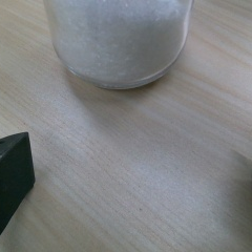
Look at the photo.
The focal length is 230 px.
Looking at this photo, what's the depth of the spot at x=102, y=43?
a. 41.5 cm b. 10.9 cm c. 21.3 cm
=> b
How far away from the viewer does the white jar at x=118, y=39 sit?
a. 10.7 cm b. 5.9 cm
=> a
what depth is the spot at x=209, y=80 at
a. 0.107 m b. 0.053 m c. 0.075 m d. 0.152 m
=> d
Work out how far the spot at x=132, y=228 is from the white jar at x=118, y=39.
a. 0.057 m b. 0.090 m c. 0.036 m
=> b
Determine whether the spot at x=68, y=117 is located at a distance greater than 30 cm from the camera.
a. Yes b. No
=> b
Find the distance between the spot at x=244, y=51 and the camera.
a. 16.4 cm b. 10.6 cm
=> a
